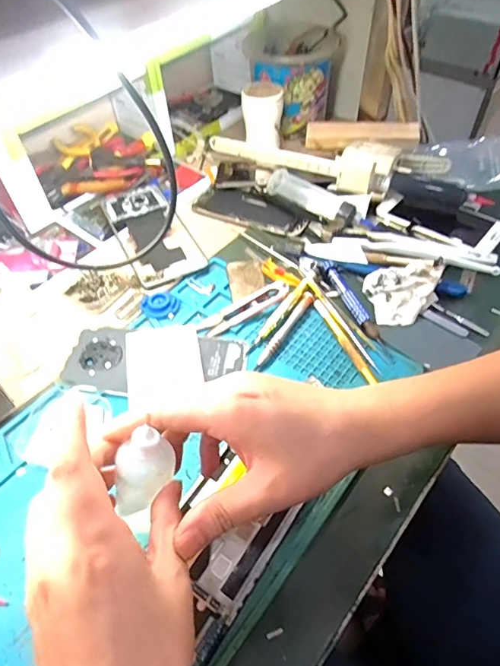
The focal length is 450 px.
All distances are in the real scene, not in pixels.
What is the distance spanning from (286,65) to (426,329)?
39.6cm

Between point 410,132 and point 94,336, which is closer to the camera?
point 94,336

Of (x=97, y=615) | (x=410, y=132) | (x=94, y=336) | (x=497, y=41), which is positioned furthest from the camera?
(x=497, y=41)

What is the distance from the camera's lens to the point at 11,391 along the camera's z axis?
39.7 centimetres

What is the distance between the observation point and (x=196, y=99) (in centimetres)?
72.1

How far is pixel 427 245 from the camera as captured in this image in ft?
1.621

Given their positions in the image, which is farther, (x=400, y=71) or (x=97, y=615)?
(x=400, y=71)

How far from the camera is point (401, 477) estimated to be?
33.7 cm

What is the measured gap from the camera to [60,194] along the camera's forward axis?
1.848ft

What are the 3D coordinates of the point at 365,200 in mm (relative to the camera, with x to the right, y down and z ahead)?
(133, -152, 524)

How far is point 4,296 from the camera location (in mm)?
462

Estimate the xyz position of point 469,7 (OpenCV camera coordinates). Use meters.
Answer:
(0.508, -0.754, 1.070)

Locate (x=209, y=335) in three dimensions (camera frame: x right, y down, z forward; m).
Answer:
(-0.038, 0.003, 0.424)

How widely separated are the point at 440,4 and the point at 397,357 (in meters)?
1.196

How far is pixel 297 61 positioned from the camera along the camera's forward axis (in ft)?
1.914

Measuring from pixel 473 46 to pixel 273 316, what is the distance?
1.008 m

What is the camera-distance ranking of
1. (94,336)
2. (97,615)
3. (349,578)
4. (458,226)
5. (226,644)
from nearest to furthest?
(97,615) → (226,644) → (349,578) → (94,336) → (458,226)

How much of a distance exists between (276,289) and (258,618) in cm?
28.0

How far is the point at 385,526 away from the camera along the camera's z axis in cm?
31.2

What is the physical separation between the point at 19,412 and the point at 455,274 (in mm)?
444

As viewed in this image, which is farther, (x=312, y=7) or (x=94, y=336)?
(x=312, y=7)

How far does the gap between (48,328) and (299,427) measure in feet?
1.006

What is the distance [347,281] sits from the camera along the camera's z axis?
0.471 metres
